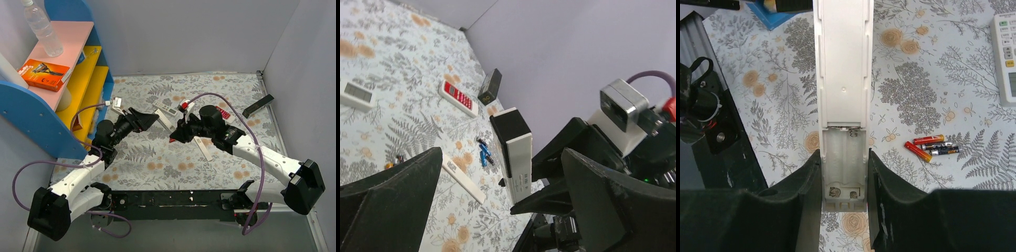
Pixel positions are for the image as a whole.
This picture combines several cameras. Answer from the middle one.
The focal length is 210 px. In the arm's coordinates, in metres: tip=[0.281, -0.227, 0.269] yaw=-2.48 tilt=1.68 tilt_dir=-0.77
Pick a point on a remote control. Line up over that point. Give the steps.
Remote control: pixel (517, 157)
Where the gripper would land: (502, 152)
Offset right in the image ≈ 0.013 m
Offset up in the image ≈ 0.002 m
Image right, in the arm's axes = (cos(yaw), sin(yaw)) = (cos(-2.48), sin(-2.48)) = (-0.789, -0.614)
Image up, in the arm's axes = (-sin(yaw), cos(yaw)) = (0.614, -0.789)
Move = offset right * image right + offset up * image up = 0.013 * (-0.789, -0.614) + 0.002 * (0.614, -0.789) = (-0.009, -0.010) m
Goal = tip + move = (0.281, -0.227) + (-0.009, -0.010) = (0.272, -0.237) m
Distance to move = sqrt((-0.009)^2 + (-0.010)^2) = 0.013 m
Lined up to begin with (within 0.02 m)? 0.013 < 0.02, so yes
